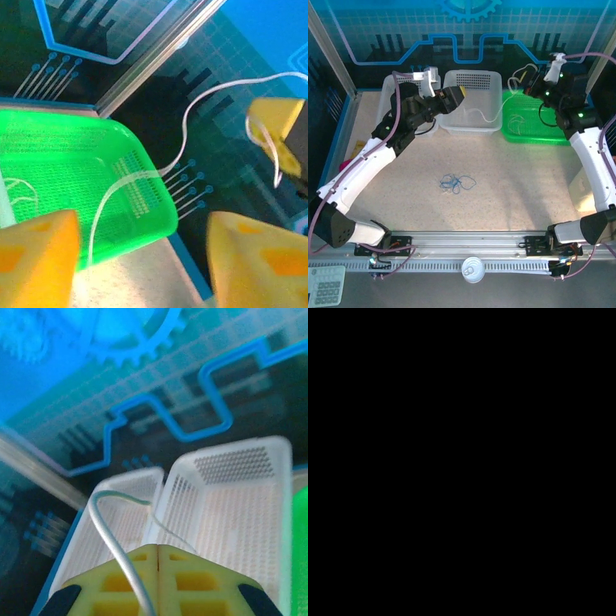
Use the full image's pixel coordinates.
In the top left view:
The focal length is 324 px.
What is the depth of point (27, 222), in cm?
8.3
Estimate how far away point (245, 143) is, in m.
0.713
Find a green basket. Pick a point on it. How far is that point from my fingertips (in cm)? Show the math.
Where the fingertips would meet: pixel (143, 228), depth ≈ 9.3 cm
Green basket: pixel (81, 160), depth ≈ 69.6 cm
Forward = object depth - fingertip depth = 69.6 - 9.3 = 60.3 cm
Right of the fingertips ≈ -12.5 cm
Down from the fingertips ≈ 7.5 cm
Distance = √(forward² + right² + down²) = √(60.3² + (-12.5)² + 7.5²) = 62.0 cm
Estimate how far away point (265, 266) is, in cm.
6.3
